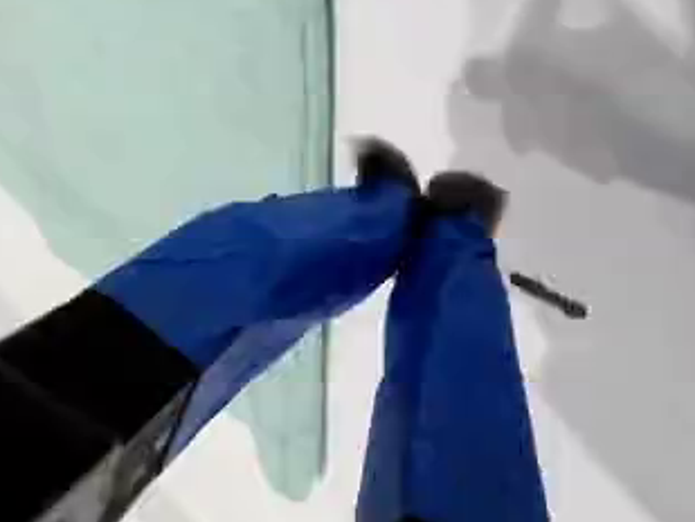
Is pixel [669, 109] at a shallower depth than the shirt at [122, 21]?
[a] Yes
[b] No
[a]
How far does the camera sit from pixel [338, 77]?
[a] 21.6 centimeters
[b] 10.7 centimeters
[a]
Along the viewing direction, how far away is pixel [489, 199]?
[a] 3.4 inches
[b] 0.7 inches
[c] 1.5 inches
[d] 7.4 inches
[d]
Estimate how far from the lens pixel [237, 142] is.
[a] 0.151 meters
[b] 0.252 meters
[b]
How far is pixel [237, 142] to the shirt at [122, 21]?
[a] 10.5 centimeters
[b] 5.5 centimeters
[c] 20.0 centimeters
[b]
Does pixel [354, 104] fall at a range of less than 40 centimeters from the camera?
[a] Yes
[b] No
[a]
